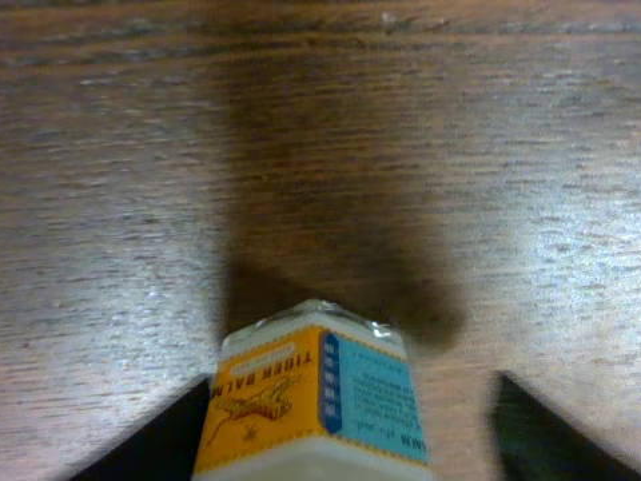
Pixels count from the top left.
Question: Do you think the point at (103,306) or the point at (362,112) is closer to the camera?
Answer: The point at (362,112).

Question: Do you think the point at (343,277) or the point at (585,38) is closer to the camera?
Answer: The point at (585,38).

Question: what's the real distance the point at (585,38) to the point at (343,277)
Measure in cm.
Answer: 5.8 centimetres.

Question: Tell me the distance from the viewpoint to the point at (48,187). Measure in cm.
Answer: 7.8 centimetres.

Question: For the log: distance between the point at (250,452) and the point at (103,306) (cm)?
Answer: 4.8 centimetres.

Question: Depth of the point at (245,70) from the viewer (cm)?
Answer: 6.6 centimetres.

Question: depth from camera for the point at (250,452)
Measure in cm.
Answer: 6.5 centimetres.

